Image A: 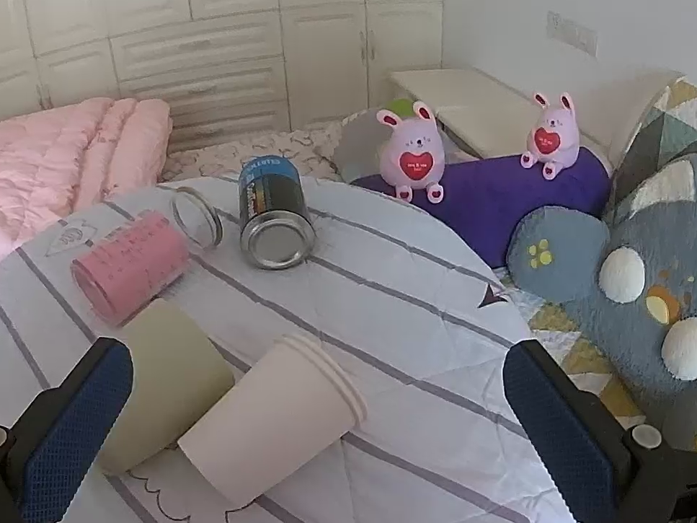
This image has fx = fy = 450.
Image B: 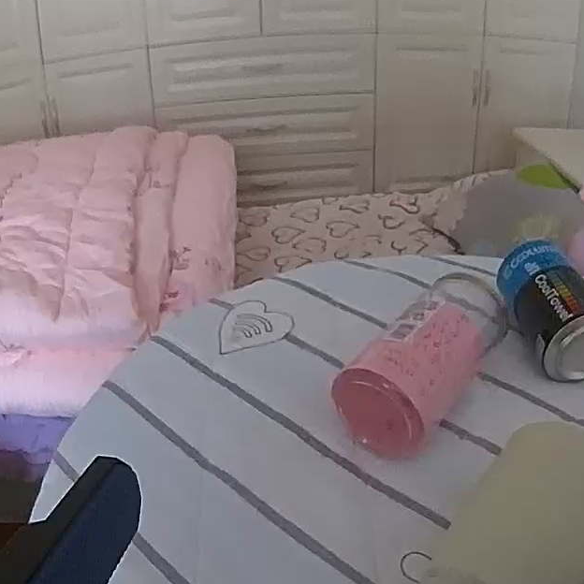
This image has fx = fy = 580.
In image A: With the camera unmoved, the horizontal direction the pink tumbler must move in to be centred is right.
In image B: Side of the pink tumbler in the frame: right.
